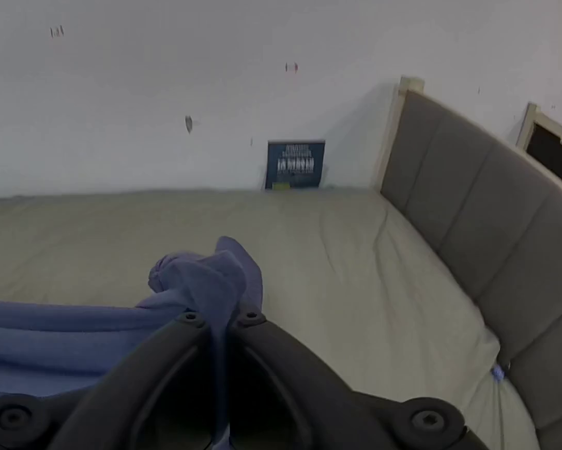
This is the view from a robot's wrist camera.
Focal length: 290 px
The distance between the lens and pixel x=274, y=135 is 32 in.
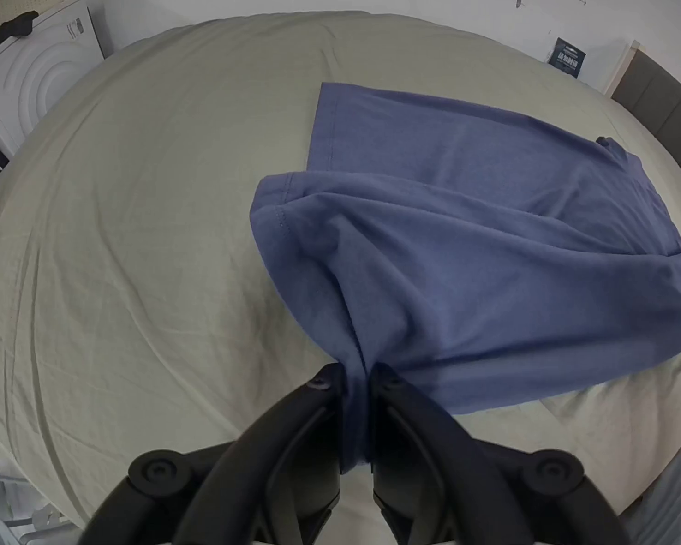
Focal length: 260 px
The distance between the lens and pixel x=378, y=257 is 6 in.
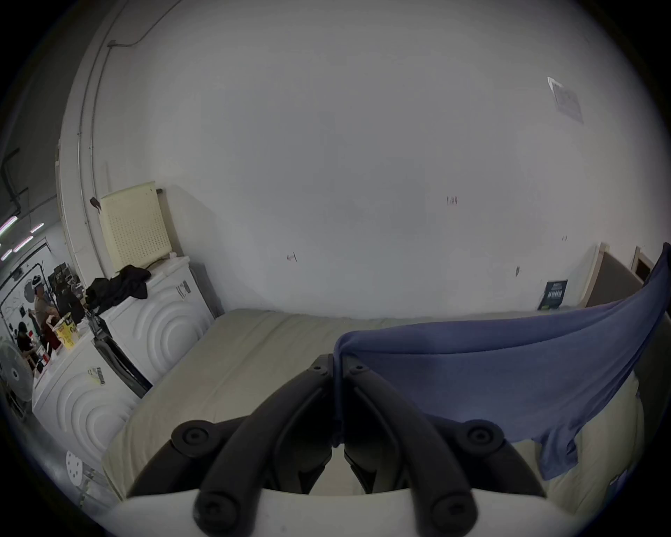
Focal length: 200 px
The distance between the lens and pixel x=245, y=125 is 24 in.
